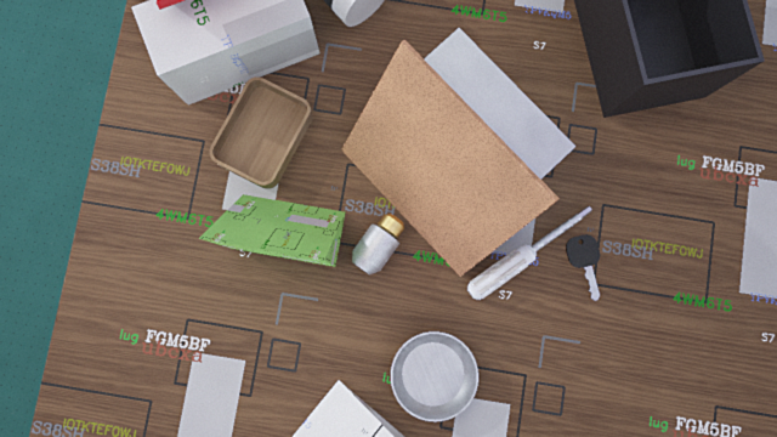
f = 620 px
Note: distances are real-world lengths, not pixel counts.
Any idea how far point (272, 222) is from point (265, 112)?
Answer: 10.0 centimetres
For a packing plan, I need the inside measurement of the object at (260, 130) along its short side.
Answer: 4.9 centimetres
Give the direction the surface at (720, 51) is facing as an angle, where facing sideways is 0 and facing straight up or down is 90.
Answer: 0 deg
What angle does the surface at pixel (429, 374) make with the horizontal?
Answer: 0 deg
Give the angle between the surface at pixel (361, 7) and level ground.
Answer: 90 deg
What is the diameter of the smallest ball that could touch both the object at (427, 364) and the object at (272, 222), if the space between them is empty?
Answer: 7.6 centimetres
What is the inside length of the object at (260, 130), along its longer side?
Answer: 6.8 centimetres
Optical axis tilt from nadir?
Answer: 7 deg
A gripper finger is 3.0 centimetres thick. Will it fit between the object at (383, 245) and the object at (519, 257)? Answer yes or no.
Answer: yes
